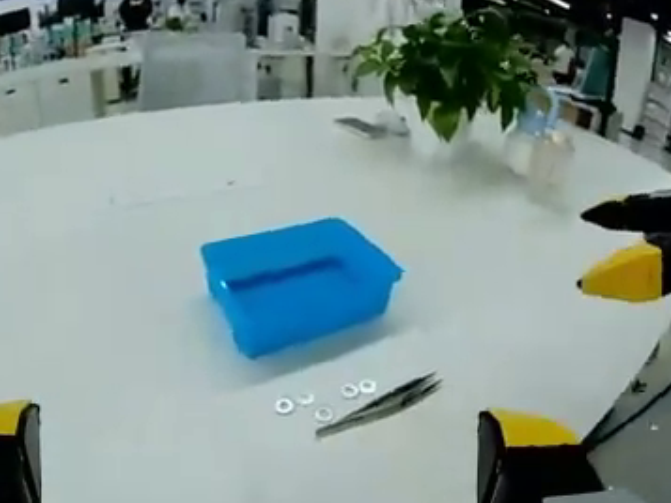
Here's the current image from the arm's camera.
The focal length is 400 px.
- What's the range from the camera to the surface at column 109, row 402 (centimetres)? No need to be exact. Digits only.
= 27
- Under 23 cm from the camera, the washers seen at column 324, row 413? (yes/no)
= No
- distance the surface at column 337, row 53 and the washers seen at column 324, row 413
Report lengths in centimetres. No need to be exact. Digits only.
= 306
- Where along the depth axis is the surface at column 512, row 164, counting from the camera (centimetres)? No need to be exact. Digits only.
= 82
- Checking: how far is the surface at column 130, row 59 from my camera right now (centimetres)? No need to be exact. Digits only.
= 210
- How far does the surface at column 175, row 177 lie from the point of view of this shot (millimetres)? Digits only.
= 638
